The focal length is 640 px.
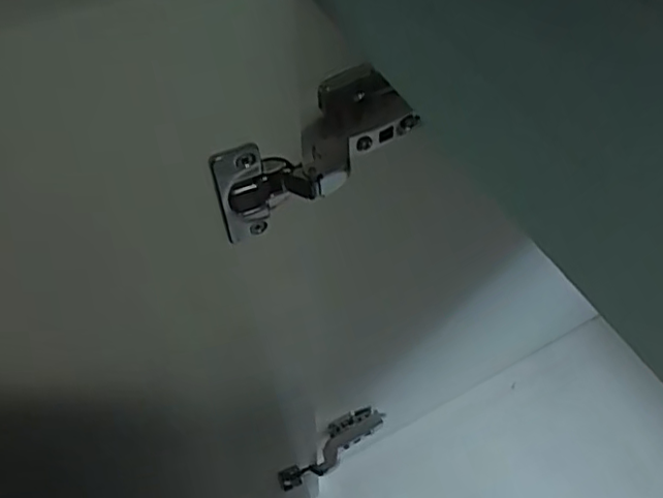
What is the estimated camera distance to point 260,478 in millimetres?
608

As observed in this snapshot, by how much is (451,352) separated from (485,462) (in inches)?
5.56

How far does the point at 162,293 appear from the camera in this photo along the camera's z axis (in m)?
0.34

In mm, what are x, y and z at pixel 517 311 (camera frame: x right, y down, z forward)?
(248, 83, 859)

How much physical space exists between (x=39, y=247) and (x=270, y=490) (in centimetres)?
46.0

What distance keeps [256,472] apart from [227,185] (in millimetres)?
376

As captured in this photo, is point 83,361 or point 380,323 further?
point 380,323

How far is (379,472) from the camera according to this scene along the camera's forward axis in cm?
77.4

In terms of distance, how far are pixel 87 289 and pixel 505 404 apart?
0.64 m

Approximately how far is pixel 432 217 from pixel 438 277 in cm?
6.9

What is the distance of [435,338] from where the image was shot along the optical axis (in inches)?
32.82

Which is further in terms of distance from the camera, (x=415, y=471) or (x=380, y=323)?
(x=415, y=471)

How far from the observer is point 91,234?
265 millimetres

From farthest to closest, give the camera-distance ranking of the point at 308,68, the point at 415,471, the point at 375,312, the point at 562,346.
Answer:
the point at 562,346 → the point at 415,471 → the point at 375,312 → the point at 308,68

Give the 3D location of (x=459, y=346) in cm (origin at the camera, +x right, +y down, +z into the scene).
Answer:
(16.7, 12.8, 84.5)

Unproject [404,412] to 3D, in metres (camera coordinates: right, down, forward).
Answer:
(0.091, 0.206, 0.810)

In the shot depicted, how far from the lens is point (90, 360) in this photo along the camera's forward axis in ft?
1.28

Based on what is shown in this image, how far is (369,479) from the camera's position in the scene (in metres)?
0.77

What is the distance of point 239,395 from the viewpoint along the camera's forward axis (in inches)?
18.27

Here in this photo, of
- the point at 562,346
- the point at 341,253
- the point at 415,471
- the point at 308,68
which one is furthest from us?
the point at 562,346

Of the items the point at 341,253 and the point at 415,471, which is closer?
the point at 341,253

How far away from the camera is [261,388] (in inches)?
18.49

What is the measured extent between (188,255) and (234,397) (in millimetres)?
182
